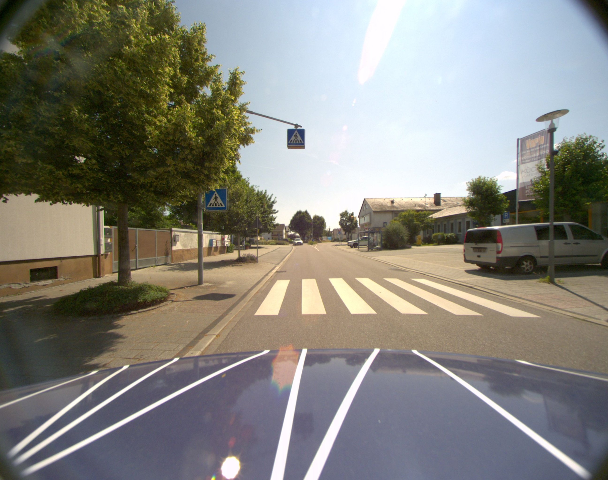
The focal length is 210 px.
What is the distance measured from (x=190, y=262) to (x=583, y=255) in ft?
61.1

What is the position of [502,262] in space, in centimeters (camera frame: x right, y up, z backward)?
(717, -72, -777)

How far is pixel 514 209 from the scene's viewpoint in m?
15.1

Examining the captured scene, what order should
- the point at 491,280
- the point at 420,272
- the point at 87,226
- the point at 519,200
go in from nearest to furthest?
1. the point at 87,226
2. the point at 491,280
3. the point at 420,272
4. the point at 519,200

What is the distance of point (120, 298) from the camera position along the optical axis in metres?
4.58

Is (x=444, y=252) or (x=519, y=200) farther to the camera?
(x=444, y=252)

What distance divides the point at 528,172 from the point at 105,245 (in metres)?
20.8

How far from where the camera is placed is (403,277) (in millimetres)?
9098

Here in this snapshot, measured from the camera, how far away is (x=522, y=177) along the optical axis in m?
12.2

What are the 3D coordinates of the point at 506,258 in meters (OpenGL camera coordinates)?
(7.31, -0.57, -7.74)

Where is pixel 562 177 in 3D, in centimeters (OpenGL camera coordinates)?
(1143, 287, -948)

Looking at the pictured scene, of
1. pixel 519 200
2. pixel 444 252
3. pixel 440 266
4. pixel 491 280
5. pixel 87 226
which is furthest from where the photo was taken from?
pixel 444 252

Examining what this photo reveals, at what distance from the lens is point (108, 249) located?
26.6ft

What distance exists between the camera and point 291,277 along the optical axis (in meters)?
9.68

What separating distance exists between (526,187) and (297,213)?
6034 cm

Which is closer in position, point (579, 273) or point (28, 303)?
point (28, 303)

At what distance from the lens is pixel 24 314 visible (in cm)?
452

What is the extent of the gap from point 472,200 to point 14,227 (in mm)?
21607

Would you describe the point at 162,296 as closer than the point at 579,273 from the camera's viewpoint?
Yes

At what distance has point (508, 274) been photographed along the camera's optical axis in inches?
340

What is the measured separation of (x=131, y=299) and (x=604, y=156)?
17.5 metres

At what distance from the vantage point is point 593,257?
7839mm

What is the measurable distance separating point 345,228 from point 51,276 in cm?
4499
